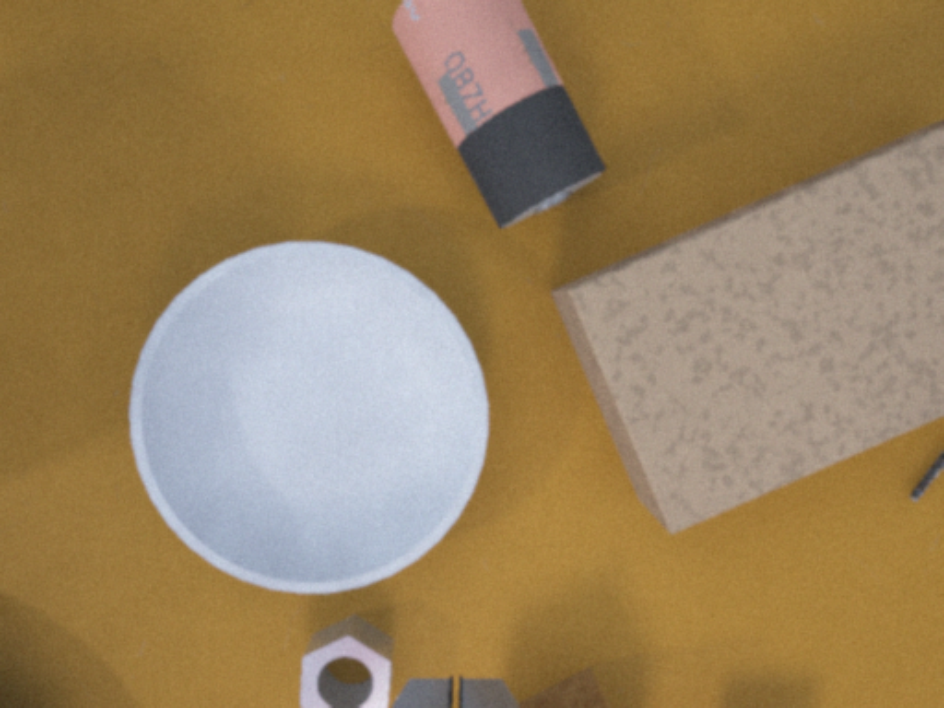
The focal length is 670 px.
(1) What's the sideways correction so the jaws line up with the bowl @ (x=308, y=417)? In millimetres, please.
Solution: My estimate is 44 millimetres to the left.
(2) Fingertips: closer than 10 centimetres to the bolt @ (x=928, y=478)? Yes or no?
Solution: No
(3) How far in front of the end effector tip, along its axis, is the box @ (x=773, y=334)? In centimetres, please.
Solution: Around 6.2 centimetres to go.
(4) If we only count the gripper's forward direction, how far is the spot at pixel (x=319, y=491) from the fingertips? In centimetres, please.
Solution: About 8.8 centimetres along the axis.
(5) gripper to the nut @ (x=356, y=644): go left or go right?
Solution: Should be left.
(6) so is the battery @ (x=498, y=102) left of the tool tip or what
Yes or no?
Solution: No
